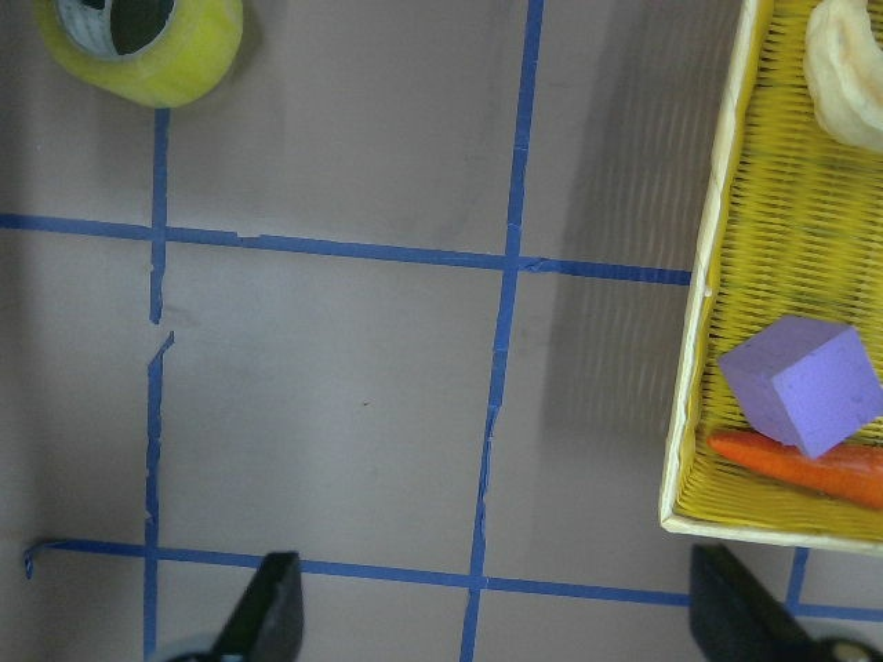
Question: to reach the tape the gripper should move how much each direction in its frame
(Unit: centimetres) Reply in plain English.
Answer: 18.1 cm to the left, 19.7 cm up and 23.1 cm forward, relative to the hand.

